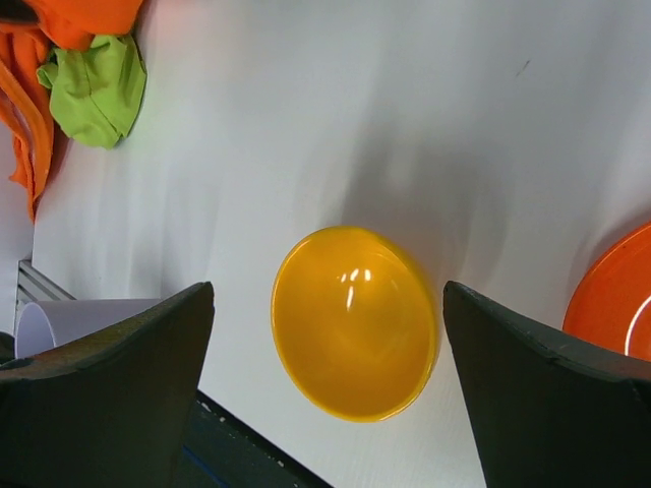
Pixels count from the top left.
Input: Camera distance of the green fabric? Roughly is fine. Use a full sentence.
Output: Seen from the camera, the green fabric lies at a depth of 408 mm.
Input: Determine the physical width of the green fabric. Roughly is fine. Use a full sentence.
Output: The green fabric has a width of 104 mm.
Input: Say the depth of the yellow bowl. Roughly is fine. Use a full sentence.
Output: The estimated depth of the yellow bowl from the camera is 267 mm.
